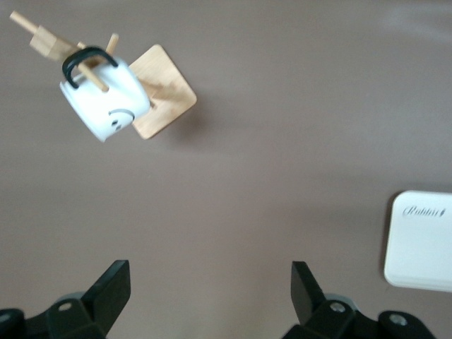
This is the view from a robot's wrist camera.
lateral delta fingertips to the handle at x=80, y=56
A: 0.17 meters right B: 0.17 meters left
B: 0.17 meters left
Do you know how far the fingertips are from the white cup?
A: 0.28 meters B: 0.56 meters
A: 0.28 meters
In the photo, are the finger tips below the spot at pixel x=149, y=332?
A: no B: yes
A: no
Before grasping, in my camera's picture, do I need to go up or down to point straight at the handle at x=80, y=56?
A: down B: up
B: up
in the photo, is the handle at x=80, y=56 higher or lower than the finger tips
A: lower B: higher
B: higher
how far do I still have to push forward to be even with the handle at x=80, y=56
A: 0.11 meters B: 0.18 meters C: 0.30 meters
B: 0.18 meters
